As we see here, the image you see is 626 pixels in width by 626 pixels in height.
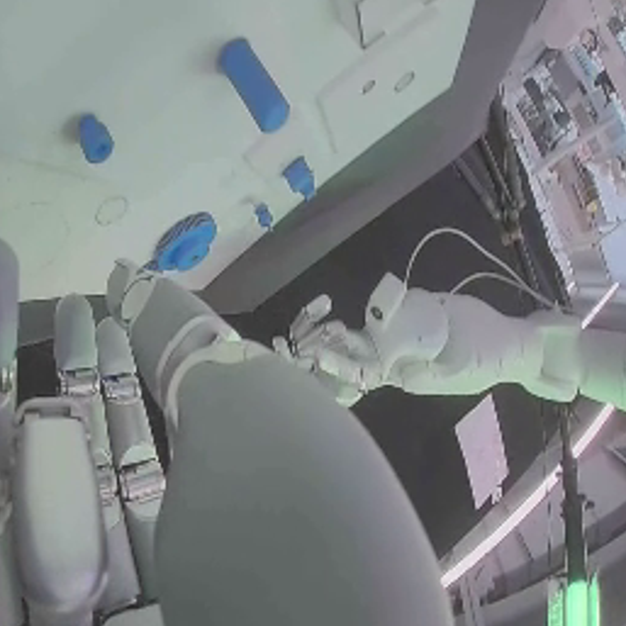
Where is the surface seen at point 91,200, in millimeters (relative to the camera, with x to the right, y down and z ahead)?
(-129, -62, 168)

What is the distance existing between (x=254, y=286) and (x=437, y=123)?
1.317 ft

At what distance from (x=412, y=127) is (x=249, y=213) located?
24.9cm

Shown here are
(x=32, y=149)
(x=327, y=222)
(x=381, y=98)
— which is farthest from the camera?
(x=327, y=222)

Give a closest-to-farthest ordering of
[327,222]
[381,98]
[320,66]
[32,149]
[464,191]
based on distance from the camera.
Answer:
[32,149]
[320,66]
[381,98]
[327,222]
[464,191]

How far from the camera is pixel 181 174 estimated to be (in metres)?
0.21

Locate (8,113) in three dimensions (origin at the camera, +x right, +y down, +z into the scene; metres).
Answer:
(-0.112, -0.075, 0.088)

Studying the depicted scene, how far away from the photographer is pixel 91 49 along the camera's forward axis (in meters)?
0.10

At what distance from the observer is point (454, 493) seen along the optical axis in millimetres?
1165

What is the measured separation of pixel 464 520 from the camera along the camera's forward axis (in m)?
1.18

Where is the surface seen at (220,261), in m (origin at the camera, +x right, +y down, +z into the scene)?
(-0.117, -0.055, 0.419)

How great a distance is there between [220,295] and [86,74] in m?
0.47

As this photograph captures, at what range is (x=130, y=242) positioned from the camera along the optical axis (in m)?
0.24

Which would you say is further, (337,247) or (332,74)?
(337,247)

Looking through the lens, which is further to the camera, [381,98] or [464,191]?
[464,191]

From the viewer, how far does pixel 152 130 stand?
0.16 meters

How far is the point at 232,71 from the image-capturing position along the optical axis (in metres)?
0.14

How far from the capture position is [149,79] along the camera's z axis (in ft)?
0.43

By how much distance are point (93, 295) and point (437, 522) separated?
130.3cm

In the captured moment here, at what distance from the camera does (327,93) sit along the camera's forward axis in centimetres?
24.4

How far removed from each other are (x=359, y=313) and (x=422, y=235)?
217mm

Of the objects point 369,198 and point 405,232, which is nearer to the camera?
point 369,198

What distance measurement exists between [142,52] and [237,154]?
12.3 centimetres
